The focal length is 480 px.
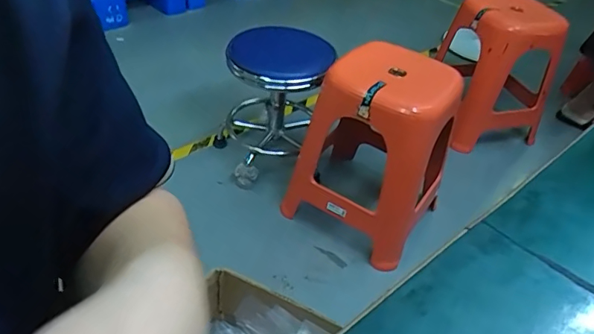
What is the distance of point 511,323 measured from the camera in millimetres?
329

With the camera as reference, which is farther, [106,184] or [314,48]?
[314,48]

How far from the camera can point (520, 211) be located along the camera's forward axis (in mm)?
427

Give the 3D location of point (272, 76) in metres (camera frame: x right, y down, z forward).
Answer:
(-0.065, -0.235, 1.249)

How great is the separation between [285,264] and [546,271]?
3.139 feet

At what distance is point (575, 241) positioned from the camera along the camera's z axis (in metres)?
0.394

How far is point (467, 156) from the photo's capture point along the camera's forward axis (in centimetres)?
166.7

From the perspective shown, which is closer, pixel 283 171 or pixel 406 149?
pixel 406 149

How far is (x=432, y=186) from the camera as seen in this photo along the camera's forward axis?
1308 millimetres

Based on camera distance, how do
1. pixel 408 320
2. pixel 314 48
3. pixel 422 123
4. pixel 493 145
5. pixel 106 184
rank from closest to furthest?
pixel 106 184, pixel 408 320, pixel 422 123, pixel 314 48, pixel 493 145

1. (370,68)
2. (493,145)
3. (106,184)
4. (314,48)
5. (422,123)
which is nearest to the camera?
(106,184)

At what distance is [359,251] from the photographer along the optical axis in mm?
1241

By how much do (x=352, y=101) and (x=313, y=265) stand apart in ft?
1.471

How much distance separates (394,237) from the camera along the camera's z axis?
1154 millimetres

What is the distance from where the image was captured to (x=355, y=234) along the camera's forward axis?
4.154 ft

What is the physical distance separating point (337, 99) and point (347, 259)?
16.24 inches

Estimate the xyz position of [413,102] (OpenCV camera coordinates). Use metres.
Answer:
(0.249, -0.137, 1.024)

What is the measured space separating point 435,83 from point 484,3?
26.08 inches

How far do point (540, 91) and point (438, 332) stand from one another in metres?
1.572

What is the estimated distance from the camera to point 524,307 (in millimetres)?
340

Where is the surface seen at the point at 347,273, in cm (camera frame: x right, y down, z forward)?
(12.6, 26.8, 120.6)

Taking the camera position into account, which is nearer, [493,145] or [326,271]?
[326,271]

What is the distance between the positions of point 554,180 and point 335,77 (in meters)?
0.741
